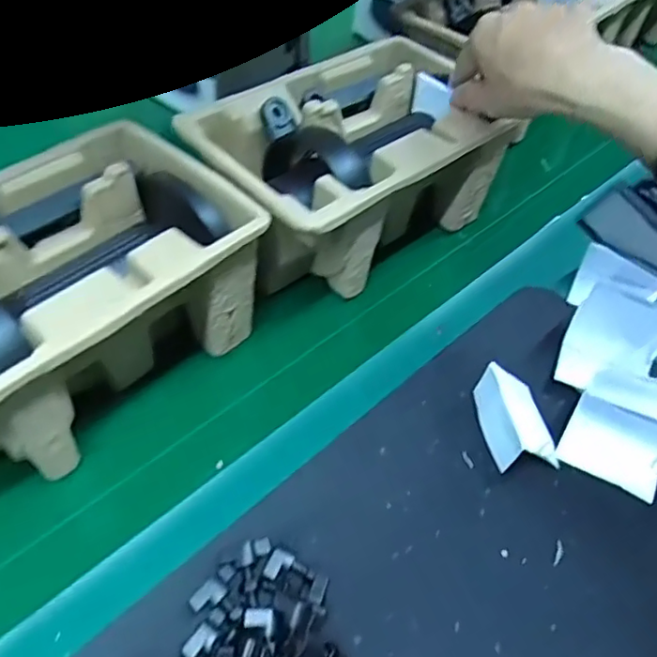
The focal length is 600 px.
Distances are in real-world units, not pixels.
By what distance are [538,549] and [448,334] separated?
15.8 cm

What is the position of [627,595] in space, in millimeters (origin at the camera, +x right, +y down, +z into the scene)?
(158, 141, 318)

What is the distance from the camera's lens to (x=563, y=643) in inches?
11.87

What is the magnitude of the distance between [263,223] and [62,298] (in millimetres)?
117

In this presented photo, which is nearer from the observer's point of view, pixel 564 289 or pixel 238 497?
pixel 238 497

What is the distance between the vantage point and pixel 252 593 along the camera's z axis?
0.303 metres

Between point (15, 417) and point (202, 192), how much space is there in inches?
6.51

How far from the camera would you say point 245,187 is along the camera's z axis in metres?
0.365

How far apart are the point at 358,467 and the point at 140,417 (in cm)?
14.5

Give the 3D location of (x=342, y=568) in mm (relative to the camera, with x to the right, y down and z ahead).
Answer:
(7, 126, 318)

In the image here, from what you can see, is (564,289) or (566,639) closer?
(566,639)

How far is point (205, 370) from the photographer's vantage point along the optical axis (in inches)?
16.20

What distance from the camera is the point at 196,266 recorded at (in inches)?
12.64

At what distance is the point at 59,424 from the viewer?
0.320m

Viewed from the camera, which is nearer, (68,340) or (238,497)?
(68,340)

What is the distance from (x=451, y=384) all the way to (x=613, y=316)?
0.116 m

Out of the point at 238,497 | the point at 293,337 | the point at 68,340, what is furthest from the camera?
the point at 293,337

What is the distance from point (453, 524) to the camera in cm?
33.9

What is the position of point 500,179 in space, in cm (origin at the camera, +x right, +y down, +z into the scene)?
(18.4, -15.9, 64.3)

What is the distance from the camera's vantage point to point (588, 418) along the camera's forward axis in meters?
0.371

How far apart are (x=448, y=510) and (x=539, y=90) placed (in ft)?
0.795

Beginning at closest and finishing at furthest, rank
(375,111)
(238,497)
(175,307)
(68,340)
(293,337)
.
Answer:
(68,340), (238,497), (175,307), (293,337), (375,111)

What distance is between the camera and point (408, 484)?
0.352 meters
